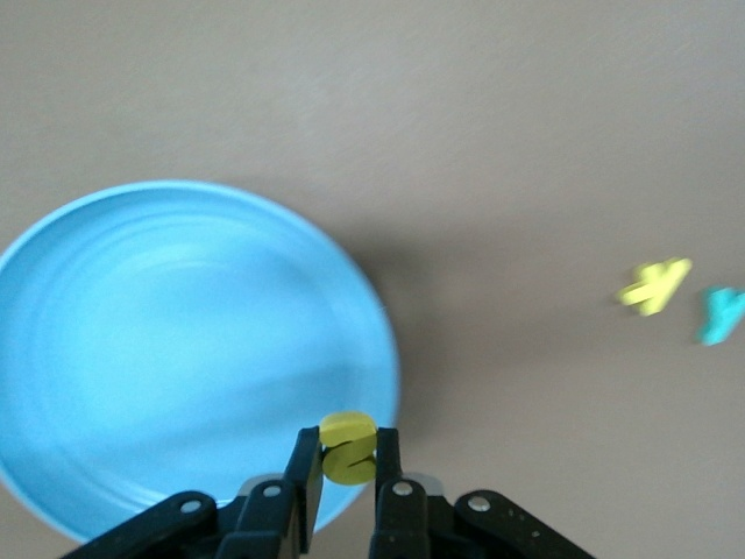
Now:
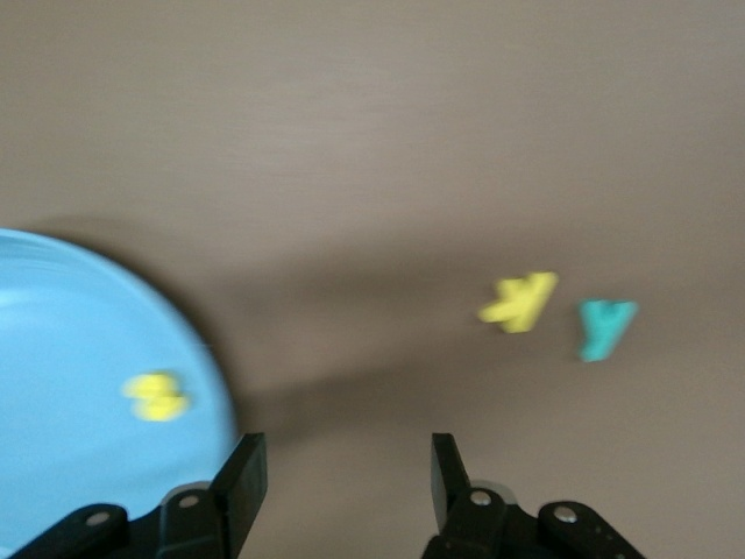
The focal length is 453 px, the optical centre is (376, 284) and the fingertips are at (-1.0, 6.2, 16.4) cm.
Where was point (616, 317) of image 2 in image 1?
[737, 305]
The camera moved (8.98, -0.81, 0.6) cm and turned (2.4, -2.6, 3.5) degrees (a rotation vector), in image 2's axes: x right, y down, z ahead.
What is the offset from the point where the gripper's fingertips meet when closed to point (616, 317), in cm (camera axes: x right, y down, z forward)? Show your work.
Same point in image 1: (737, 305)
Lens distortion: small
Corrected for the turn = (737, 305) rotated by (-2.4, 2.6, -3.5) degrees = (774, 302)
Disparity in x = 774 - 616 = 158 px
Pixels from centre = 774 - 376 = 398 px
Depth = (focal length * move right - pixels from centre * move ahead) / disparity = (453 * 8.98 - 398 * 0.6) / 158 = (4067.94 - 238.8) / 158 = 3829.14 / 158 = 24.2 cm
Right of the camera = (x - centre x) * depth / focal length = (616 - 376) * 24.2 / 453 = 12.8 cm
Down from the camera = (y - centre y) * depth / focal length = (317 - 284) * 24.2 / 453 = 1.8 cm
From the fingertips = (right, down, depth) - fingertips = (12.8, 1.8, 24.2) - (-1.0, 6.2, 16.4) = (13.8, -4.4, 7.8) cm
Between the fingers? no
